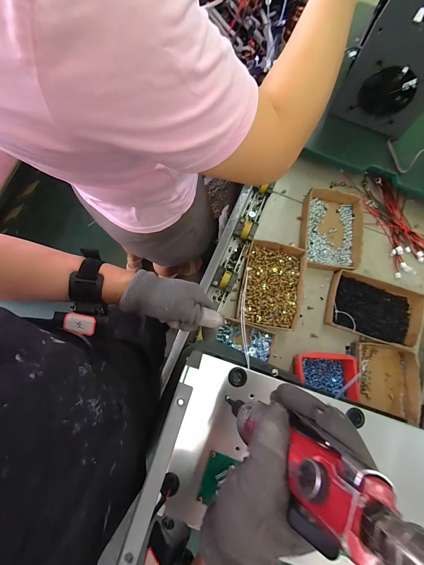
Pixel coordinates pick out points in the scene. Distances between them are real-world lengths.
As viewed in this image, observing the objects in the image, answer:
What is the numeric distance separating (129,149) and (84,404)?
0.222 metres

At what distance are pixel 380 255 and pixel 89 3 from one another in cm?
76.7

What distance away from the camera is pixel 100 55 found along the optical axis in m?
0.154

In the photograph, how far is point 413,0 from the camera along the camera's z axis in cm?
44.2

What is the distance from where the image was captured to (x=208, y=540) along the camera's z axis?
166 millimetres

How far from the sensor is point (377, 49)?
523 millimetres

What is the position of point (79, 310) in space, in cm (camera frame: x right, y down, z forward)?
(-16.3, 3.4, 29.9)

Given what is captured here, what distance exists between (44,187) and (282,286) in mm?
1546

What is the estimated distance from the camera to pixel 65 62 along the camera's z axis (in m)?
0.152

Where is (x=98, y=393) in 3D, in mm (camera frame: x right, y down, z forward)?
(-104, 101, 221)

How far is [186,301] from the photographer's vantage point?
30.0 cm

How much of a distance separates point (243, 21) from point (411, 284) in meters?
0.823

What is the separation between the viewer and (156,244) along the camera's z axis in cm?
57.5

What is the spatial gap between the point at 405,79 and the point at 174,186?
0.609 m

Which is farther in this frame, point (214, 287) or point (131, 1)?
point (214, 287)

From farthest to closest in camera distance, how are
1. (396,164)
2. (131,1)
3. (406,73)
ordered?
(396,164), (406,73), (131,1)

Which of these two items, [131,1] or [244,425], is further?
[244,425]

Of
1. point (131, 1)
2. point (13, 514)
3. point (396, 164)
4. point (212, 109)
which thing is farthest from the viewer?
point (396, 164)

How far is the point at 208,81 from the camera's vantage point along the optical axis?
0.192 m

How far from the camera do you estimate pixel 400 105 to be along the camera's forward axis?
0.598m

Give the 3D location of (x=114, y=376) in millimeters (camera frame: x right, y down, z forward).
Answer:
(-128, 124, 319)

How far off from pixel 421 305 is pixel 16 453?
80.8 cm

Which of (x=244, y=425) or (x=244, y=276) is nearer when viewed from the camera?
(x=244, y=425)
